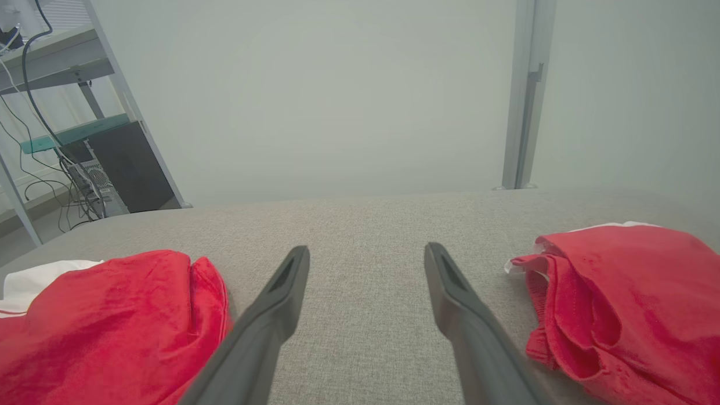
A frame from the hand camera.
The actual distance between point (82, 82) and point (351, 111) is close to 175.0 cm.
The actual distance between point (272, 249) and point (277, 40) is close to 54.4 cm.
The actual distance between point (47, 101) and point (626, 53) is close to 348.5 cm.
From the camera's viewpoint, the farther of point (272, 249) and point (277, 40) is point (277, 40).
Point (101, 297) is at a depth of 25.6 cm.
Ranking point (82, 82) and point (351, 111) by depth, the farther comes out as point (82, 82).
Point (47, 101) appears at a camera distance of 223.9 cm.
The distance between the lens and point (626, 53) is 55.2 cm.
